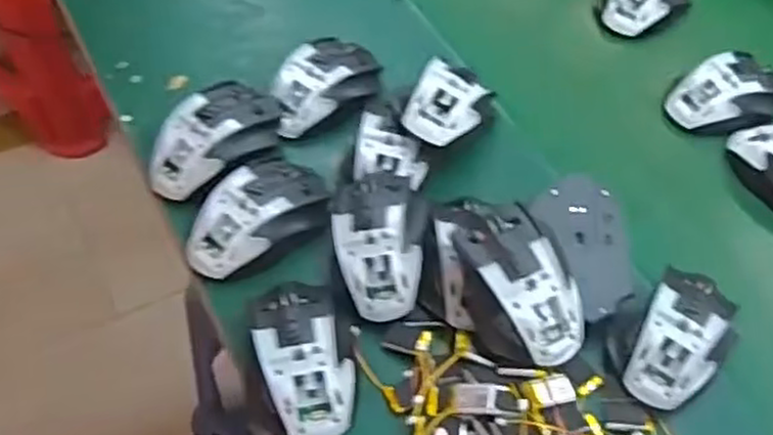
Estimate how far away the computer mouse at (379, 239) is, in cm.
55.2
